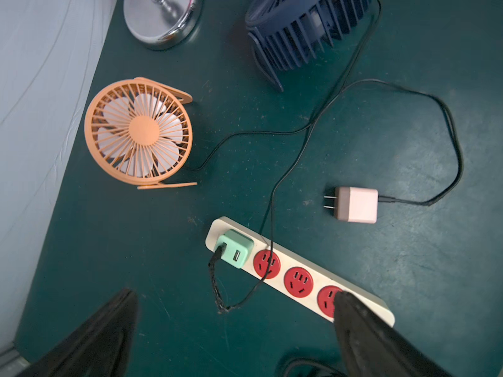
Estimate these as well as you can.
Query: How far ahead of your fingertips is the mint-green plug adapter, counting only the way the gripper faces in cm?
Result: Approximately 13.1 centimetres
Query: Please give the three-axis offset from the jaws to the orange fan at (137, 123). Give it in cm.
Result: 12.5 centimetres left, 3.0 centimetres up and 20.9 centimetres forward
Query: What is the separation between the fingertips and the cream power strip in cm?
Result: Approximately 21.0 centimetres
